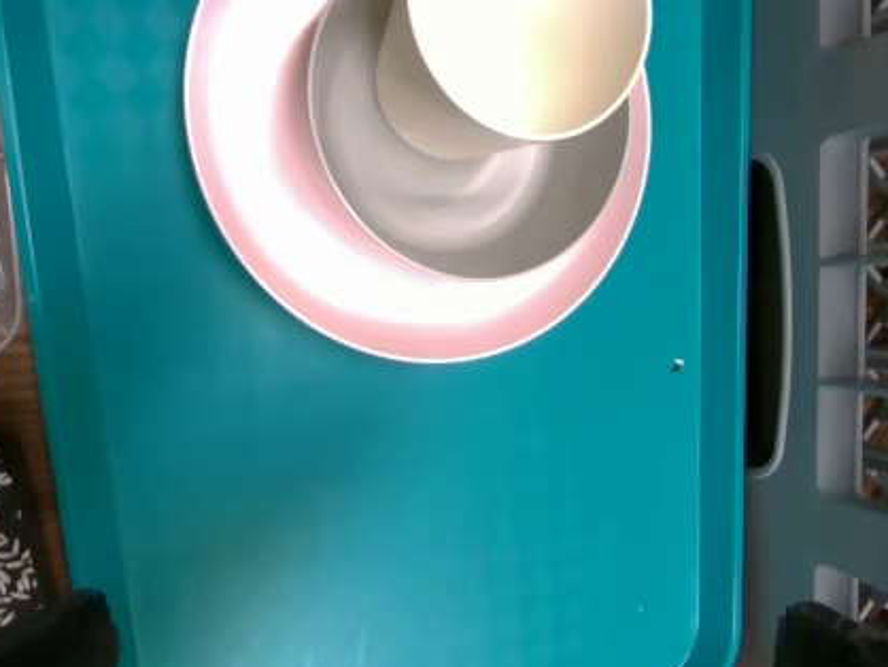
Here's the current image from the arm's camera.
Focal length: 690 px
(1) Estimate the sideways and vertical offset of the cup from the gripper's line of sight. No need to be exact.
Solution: Right: 17 millimetres; up: 65 millimetres.
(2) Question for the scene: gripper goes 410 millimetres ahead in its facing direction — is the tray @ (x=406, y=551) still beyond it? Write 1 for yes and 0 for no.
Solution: 0
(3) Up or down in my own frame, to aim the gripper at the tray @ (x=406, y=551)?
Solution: Down.
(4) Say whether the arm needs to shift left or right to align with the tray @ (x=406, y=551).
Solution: Left.
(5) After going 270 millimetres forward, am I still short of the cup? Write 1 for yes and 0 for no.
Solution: 0
